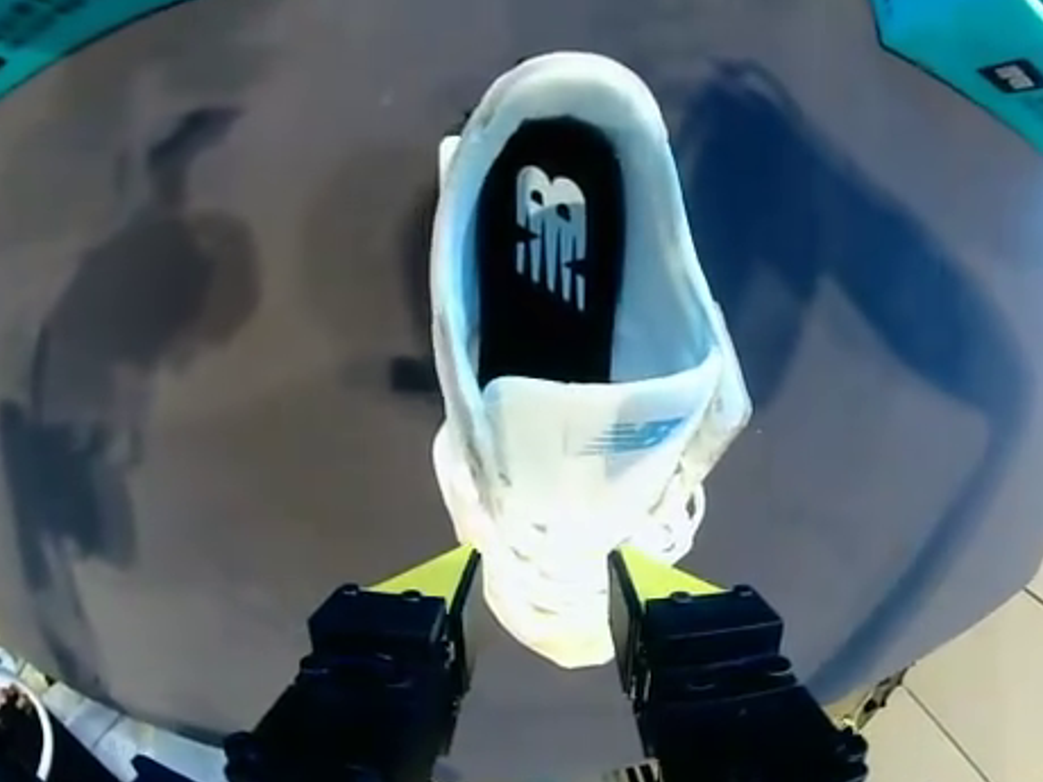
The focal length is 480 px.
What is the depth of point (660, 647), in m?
0.072
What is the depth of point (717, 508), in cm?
28.1
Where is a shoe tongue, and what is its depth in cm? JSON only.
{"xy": [586, 449], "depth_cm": 12.7}
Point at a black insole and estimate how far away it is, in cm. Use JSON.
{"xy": [549, 207], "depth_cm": 18.6}
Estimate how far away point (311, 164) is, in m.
0.204
